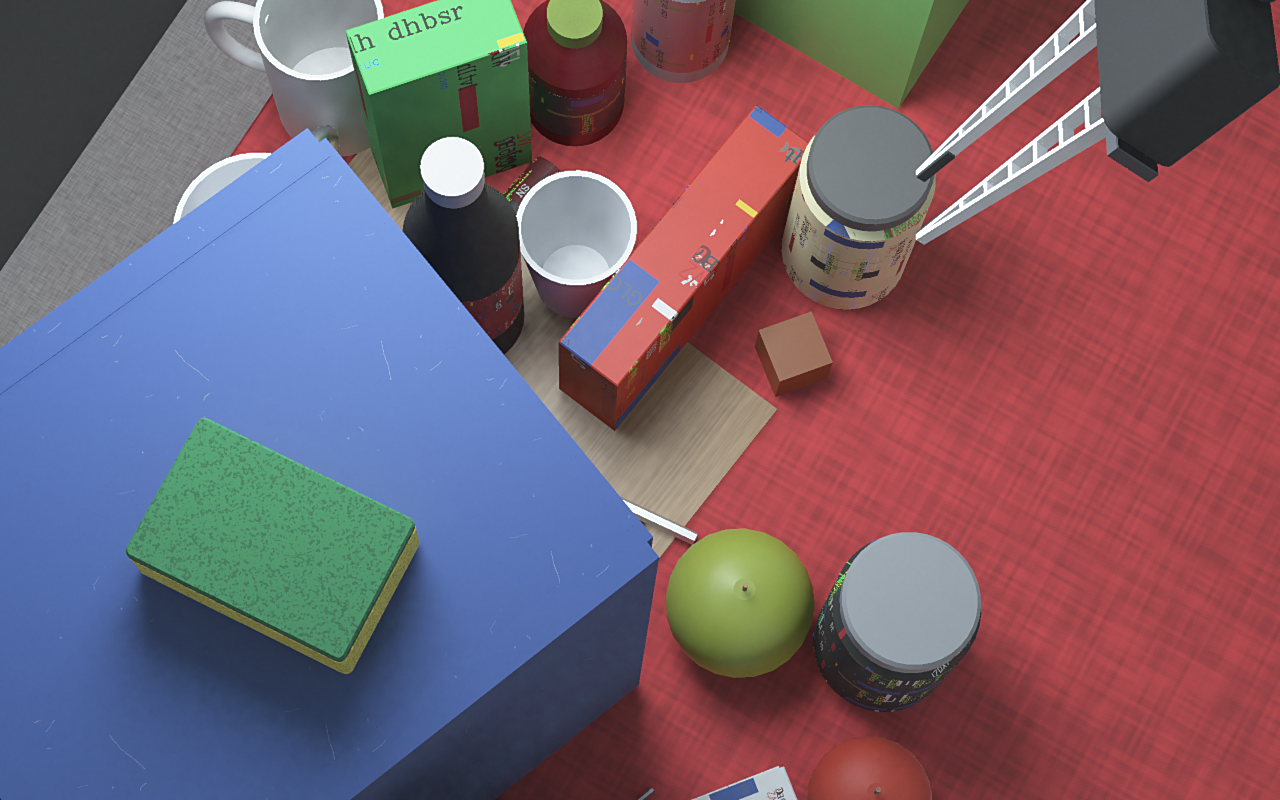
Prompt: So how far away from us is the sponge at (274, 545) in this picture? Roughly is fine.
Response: 1.0 m

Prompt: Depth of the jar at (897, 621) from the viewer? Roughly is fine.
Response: 1.2 m

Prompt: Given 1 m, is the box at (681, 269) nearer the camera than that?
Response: no

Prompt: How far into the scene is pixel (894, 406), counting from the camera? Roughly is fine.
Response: 1.4 m

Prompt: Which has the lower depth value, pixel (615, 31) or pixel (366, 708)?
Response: pixel (366, 708)

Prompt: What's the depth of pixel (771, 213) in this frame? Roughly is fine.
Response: 1.3 m

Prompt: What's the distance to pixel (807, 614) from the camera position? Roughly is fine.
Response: 1.3 m

